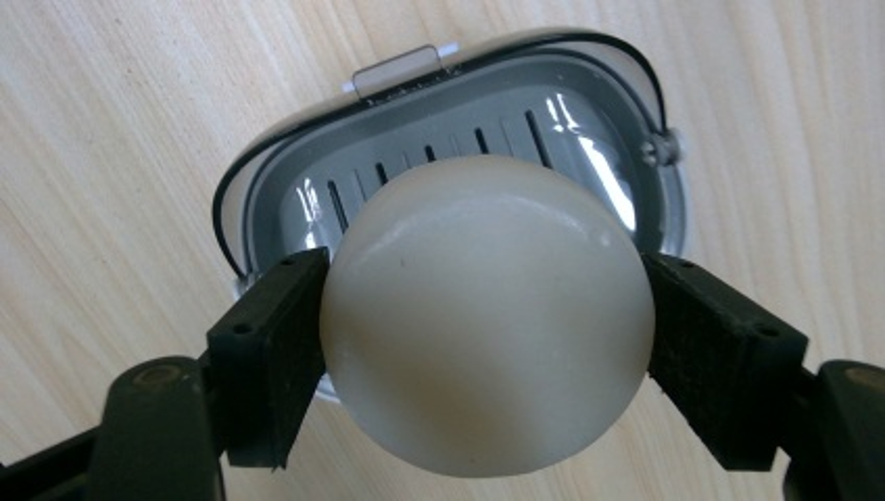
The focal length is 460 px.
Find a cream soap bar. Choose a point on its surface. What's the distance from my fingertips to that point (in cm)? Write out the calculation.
Where the fingertips would meet: at (477, 276), depth ~ 11.2 cm
Cream soap bar: at (485, 314), depth ~ 7.9 cm
Forward = object depth - fingertip depth = 7.9 - 11.2 = -3.3 cm
Right of the fingertips ~ -0.1 cm
Down from the fingertips ~ 0.5 cm
Straight-line distance = sqrt(forward**2 + right**2 + down**2) = sqrt((-3.3)**2 + (-0.1)**2 + 0.5**2) = 3.3 cm
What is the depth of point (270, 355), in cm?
6.6
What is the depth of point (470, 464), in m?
0.088
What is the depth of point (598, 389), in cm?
8.4
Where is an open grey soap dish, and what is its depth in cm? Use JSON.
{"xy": [627, 134], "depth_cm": 15.6}
